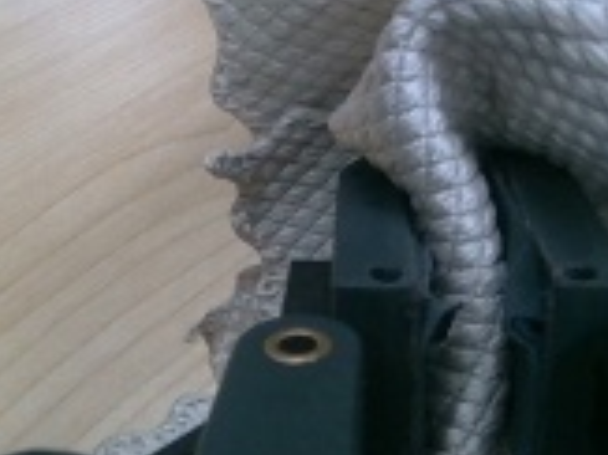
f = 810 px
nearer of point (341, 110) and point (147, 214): Point (341, 110)
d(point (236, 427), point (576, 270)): 36mm
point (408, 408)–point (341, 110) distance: 42mm
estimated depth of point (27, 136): 244mm
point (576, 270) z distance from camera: 78mm
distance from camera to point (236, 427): 64mm
